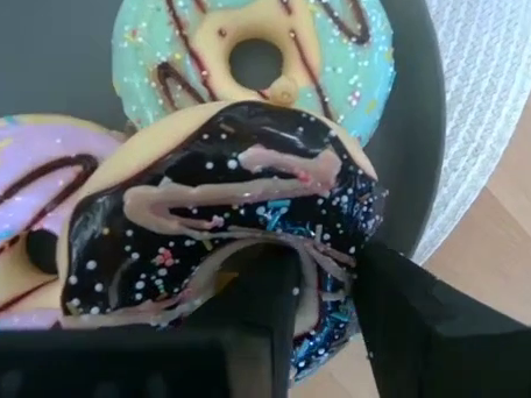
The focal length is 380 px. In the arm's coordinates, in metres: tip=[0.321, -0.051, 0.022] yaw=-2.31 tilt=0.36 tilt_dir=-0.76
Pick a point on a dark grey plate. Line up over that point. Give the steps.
Dark grey plate: pixel (16, 32)
Where the gripper would land: (329, 254)
Error right in the image ≈ -0.106 m
Error up in the image ≈ 0.073 m
Image right, in the arm's axes = (cos(yaw), sin(yaw)) = (cos(-2.31), sin(-2.31)) = (-0.674, -0.739)
Image up, in the arm's axes = (-sin(yaw), cos(yaw)) = (0.739, -0.674)
Move = error right * image right + error up * image up = -0.106 * (-0.674, -0.739) + 0.073 * (0.739, -0.674) = (0.125, 0.029) m
New position = tip + move = (0.321, -0.051) + (0.125, 0.029) = (0.446, -0.022) m
Length of the move = sqrt(0.125^2 + 0.029^2) = 0.128 m
Lined up before the move (within 0.02 m)? 0.128 >= 0.02, so no
